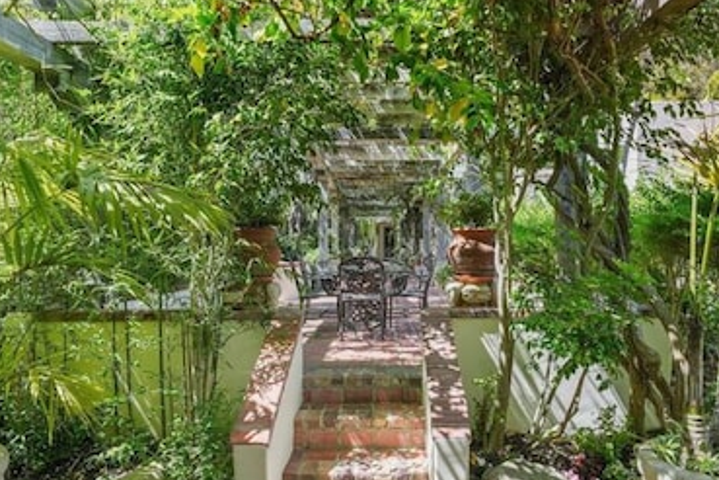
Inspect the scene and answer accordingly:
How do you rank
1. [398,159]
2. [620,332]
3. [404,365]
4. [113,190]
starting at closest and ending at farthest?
[113,190] < [620,332] < [404,365] < [398,159]

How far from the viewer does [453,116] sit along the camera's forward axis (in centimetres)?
341

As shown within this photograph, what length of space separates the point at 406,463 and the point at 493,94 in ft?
7.62

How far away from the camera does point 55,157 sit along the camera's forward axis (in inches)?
97.9

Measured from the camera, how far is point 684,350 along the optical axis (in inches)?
133

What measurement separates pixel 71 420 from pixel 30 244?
1.73 m

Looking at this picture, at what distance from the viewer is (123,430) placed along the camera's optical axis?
4032mm

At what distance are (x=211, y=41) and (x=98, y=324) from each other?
78.2 inches

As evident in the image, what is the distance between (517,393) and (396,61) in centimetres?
249

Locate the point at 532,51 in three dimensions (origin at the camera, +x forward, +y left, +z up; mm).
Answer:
(3663, -1072, 1159)

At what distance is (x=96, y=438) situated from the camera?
157 inches

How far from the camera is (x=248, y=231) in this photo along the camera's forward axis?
4.52 meters

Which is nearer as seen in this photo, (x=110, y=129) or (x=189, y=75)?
(x=189, y=75)

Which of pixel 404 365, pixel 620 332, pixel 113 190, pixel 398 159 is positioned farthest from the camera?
pixel 398 159

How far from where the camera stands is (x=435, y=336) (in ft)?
13.9

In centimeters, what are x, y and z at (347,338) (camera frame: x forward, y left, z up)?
(530, 9, -86)

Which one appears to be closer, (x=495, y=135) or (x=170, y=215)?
(x=170, y=215)

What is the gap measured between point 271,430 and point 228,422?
0.58m

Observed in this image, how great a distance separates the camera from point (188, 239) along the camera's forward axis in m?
3.64

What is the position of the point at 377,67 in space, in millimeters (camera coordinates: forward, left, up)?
(4671, -144, 1341)

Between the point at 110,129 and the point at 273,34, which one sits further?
the point at 110,129

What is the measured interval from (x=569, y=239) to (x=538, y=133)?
3.06 ft

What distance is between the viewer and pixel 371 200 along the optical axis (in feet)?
56.1
